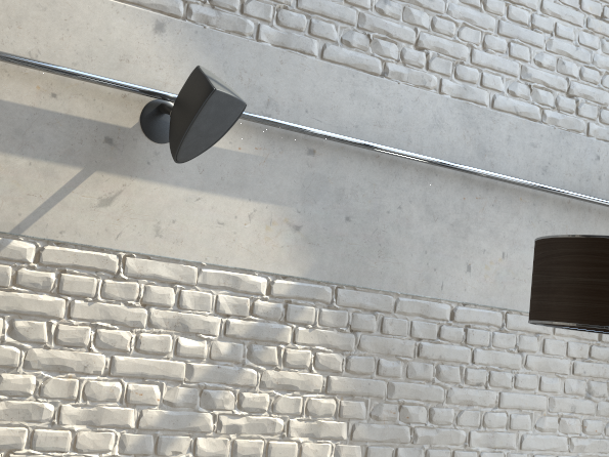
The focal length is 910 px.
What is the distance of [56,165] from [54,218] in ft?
0.53

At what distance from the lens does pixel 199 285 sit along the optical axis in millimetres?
2953

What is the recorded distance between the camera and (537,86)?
381 cm

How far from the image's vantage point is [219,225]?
9.82 feet

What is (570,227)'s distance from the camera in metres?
3.87

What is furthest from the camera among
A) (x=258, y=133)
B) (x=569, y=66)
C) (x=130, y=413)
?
(x=569, y=66)

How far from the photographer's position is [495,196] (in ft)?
12.0

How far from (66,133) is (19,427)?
88 centimetres

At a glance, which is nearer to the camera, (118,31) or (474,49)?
(118,31)

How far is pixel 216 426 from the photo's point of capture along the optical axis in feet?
9.76

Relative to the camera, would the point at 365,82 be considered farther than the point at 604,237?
Yes

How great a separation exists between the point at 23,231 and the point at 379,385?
1.41 metres

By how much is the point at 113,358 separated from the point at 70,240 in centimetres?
39

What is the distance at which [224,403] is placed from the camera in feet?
9.79

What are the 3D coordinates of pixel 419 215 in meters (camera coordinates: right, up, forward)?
(0.43, 0.05, 3.44)

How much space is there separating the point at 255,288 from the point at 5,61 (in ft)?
3.58

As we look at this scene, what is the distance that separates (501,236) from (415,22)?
3.00 feet

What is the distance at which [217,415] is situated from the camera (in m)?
2.98

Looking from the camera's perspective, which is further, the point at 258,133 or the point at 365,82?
the point at 365,82

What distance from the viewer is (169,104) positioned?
9.52 ft

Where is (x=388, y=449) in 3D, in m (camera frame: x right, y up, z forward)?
(0.30, -0.80, 3.34)

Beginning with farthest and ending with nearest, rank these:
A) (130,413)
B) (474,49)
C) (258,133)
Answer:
(474,49), (258,133), (130,413)

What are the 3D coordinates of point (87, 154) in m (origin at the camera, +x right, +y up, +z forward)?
(-0.67, 0.23, 2.76)
